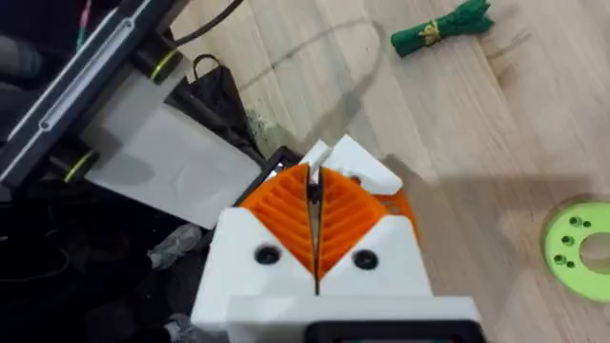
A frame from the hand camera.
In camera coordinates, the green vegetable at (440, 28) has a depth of 37 centimeters.
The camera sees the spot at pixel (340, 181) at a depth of 16 centimeters.
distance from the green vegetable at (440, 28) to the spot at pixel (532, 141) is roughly 15 centimeters
